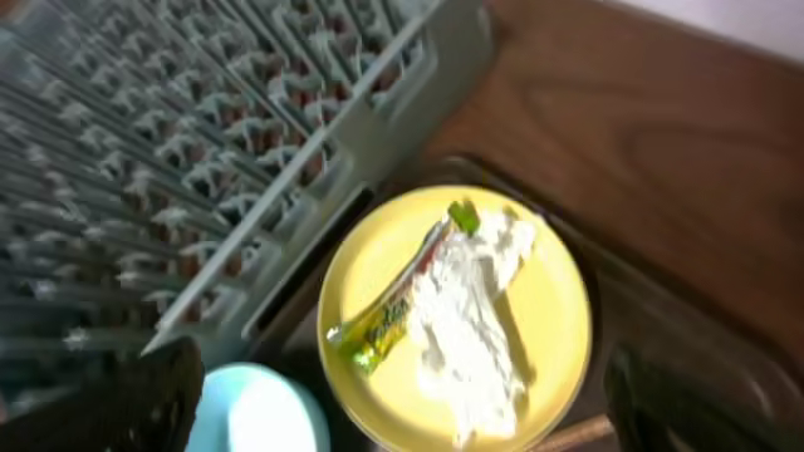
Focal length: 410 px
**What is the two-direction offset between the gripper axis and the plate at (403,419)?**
right by 0.3 cm and down by 17.2 cm

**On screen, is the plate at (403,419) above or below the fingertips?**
below

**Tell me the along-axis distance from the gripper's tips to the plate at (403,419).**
13.0 cm

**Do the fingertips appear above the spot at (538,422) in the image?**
yes

